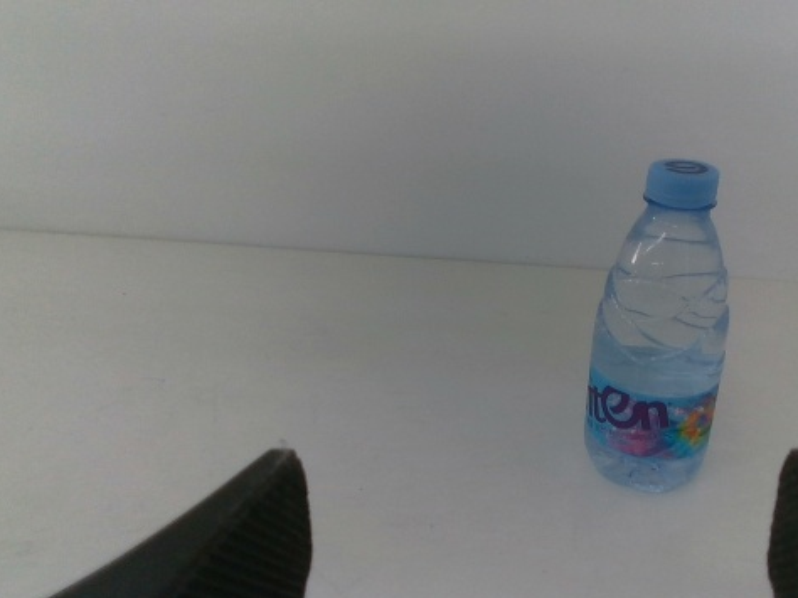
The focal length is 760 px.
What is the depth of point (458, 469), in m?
0.401
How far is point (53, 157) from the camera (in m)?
0.666
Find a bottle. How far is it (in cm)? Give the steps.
Location: (664, 312)
Edges: (639, 490), (683, 161)
Span in the image = √((683 − 639)² + (490 − 161)²) = 332 px
Real span ≈ 16.4 cm
Depth = focal length × real span ÷ span in the image = 760 × 16.4 ÷ 332 = 37.5 cm
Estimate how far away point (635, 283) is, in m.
0.348
